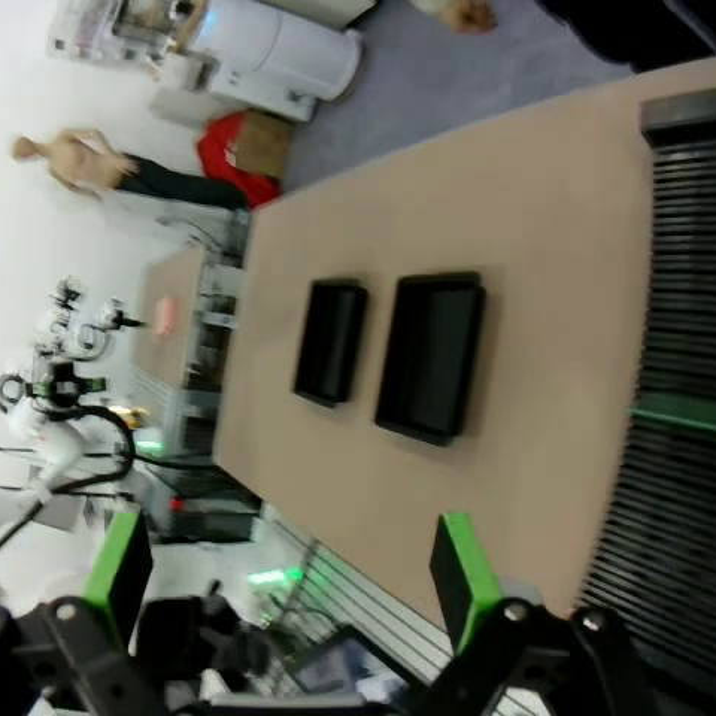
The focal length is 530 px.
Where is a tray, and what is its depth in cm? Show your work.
Pixel: (437, 312)
Edge pixels: (416, 439), (444, 274)
Apparent size = √((444 - 416)² + (439 - 274)²) = 167 px
Physical size ≈ 19.1 cm
Distance = focal length × physical size / apparent size = 530 × 19.1 / 167 = 60.6 cm
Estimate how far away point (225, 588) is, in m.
1.060
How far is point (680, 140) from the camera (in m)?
0.323
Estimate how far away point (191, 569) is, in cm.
102.5
